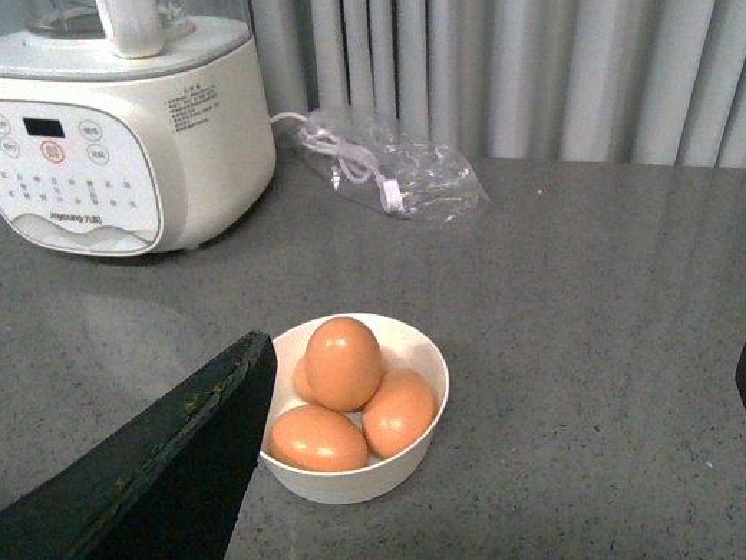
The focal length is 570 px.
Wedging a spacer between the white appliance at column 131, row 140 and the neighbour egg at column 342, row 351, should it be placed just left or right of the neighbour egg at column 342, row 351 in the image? left
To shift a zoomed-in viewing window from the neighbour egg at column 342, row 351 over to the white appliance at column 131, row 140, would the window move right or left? left
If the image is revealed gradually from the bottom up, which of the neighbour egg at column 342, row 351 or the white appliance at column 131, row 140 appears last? the white appliance
